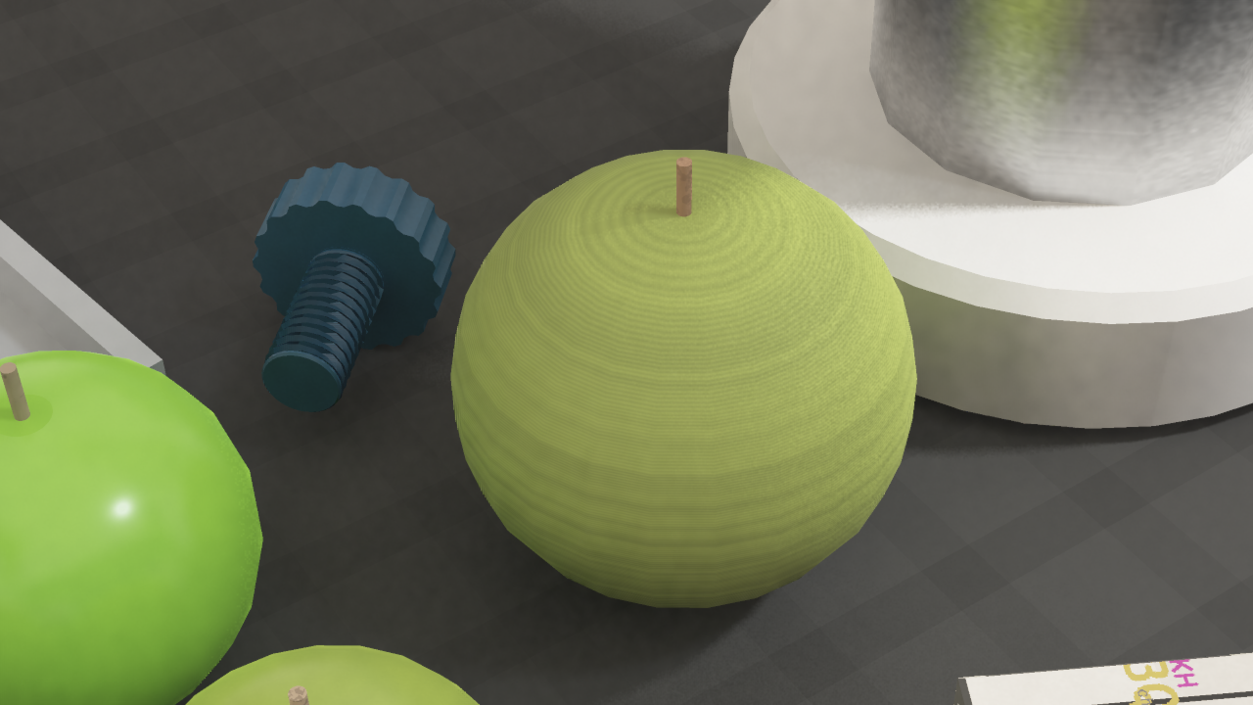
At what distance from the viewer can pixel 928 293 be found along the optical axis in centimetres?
38.4

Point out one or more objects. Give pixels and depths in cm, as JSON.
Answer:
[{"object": "bolt", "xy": [346, 276], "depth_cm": 39.6}]

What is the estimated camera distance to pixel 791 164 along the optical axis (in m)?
0.41

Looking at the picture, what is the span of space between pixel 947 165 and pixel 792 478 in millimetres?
102

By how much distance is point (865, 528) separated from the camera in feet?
1.25

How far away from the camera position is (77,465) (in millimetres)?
315

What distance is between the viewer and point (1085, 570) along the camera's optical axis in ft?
1.23

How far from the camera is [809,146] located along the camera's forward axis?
409 millimetres

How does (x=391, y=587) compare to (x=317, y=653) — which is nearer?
(x=317, y=653)

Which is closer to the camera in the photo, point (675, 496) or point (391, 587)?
point (675, 496)

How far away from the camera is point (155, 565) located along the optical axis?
317 mm

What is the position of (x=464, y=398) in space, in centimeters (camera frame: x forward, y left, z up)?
(34.3, 2.7, -0.8)

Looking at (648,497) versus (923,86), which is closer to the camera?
(648,497)

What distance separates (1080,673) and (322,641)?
14.8cm

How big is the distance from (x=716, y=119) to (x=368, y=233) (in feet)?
0.36

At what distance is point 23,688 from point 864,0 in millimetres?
233

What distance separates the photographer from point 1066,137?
15.16 inches

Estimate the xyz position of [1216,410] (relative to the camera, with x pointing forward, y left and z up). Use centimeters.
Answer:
(39.5, -11.3, -1.1)
